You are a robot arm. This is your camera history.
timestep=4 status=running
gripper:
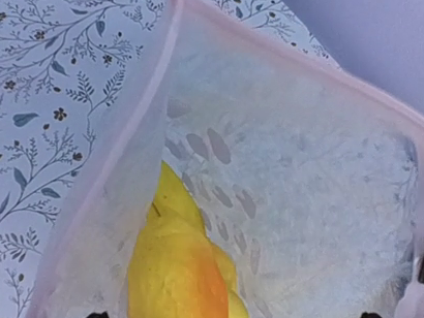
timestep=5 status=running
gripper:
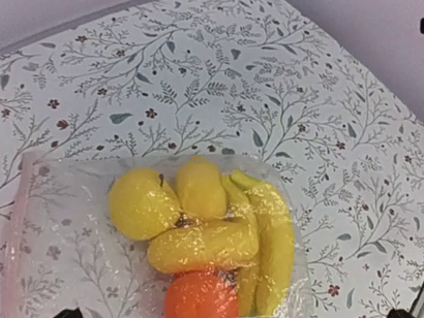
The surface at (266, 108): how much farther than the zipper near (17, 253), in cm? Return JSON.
{"result_cm": 21.8}
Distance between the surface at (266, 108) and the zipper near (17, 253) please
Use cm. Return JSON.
{"result_cm": 42.1}
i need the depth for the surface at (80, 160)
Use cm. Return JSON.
{"result_cm": 42.9}
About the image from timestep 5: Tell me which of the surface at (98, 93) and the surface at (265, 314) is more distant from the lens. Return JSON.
{"result": "surface at (98, 93)"}
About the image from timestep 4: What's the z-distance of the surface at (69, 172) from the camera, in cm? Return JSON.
{"result_cm": 38.5}
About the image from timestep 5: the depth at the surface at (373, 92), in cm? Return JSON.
{"result_cm": 68.1}
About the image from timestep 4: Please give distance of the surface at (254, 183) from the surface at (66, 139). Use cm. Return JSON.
{"result_cm": 24.2}
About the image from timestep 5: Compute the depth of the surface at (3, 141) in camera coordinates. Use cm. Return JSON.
{"result_cm": 41.1}
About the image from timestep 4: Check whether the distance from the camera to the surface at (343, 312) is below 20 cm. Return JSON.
{"result": false}
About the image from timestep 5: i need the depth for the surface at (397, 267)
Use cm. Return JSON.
{"result_cm": 46.6}
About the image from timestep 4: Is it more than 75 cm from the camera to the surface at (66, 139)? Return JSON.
{"result": false}
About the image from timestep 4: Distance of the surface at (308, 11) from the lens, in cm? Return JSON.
{"result_cm": 69.8}
